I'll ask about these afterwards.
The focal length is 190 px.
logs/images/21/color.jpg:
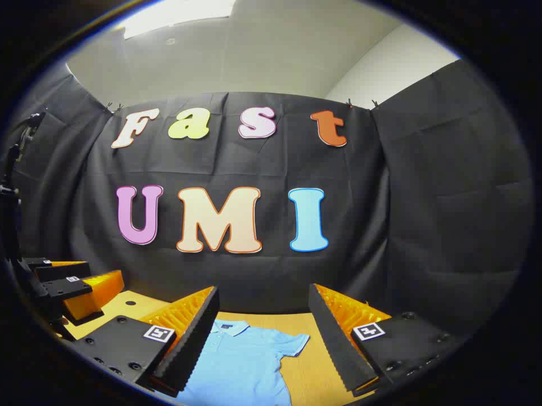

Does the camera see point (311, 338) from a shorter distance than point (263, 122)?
Yes
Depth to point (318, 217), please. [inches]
29.5
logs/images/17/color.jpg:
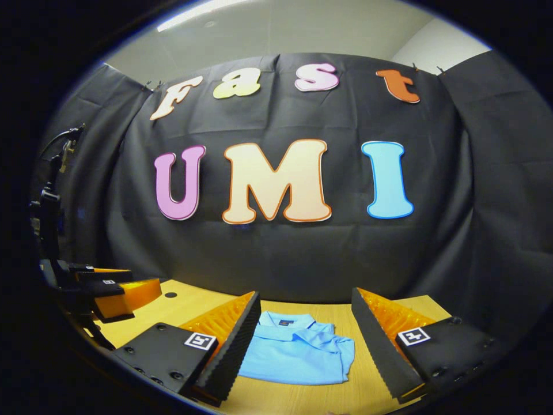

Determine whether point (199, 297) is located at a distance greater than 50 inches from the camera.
No
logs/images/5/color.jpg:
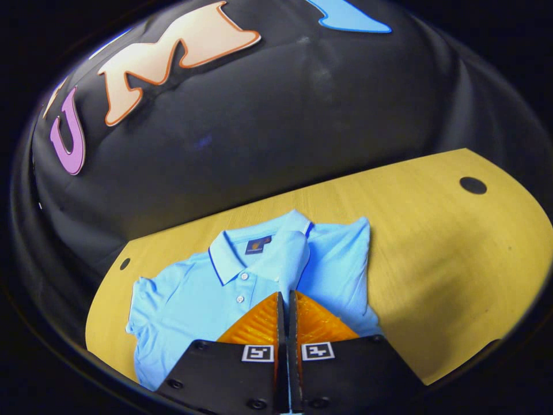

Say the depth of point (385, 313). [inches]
4.6
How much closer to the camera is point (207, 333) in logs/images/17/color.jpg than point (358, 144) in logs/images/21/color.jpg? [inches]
31.9
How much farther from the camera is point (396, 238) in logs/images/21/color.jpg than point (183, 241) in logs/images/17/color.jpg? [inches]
3.8
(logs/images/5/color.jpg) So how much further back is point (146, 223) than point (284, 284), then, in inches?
10.5
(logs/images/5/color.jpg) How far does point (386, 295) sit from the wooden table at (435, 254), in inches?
3.1
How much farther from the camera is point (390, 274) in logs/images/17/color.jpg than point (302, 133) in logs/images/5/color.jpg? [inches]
8.3
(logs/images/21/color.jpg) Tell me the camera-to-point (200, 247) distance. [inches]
26.0
